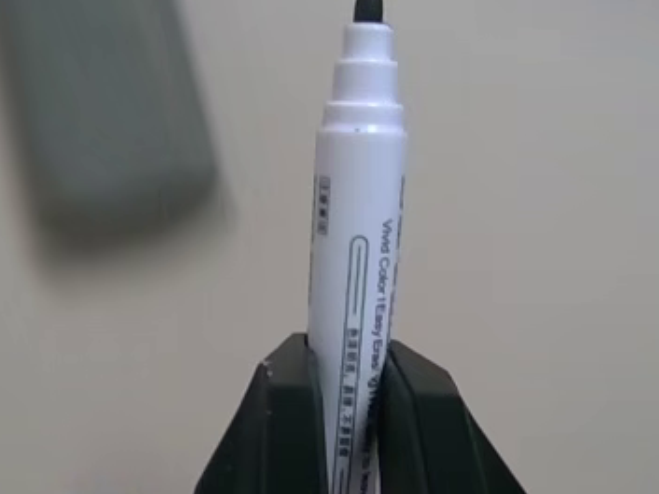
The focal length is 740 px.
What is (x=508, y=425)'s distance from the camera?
0.801 feet

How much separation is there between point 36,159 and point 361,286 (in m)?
0.149

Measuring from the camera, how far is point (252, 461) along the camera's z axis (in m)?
0.092

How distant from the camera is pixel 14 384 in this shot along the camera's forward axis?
0.782 ft

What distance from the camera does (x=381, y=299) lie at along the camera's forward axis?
0.114 m

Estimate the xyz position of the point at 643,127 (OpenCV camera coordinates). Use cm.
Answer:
(10.6, -4.0, 26.3)

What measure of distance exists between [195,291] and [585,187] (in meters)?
0.137

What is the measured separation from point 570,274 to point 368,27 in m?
0.167

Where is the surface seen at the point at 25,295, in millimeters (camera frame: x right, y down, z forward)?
(-104, 16, 243)

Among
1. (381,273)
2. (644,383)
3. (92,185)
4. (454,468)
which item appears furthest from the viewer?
(644,383)

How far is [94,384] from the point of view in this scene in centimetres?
24.0

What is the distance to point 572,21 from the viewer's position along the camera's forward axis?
268 millimetres

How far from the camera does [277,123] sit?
0.845ft

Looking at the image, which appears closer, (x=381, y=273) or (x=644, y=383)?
(x=381, y=273)

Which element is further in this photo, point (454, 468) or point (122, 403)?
point (122, 403)

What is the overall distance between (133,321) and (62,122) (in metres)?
0.068

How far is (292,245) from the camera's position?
251 millimetres

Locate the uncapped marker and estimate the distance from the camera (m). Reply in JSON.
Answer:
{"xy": [353, 304], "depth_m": 0.113}
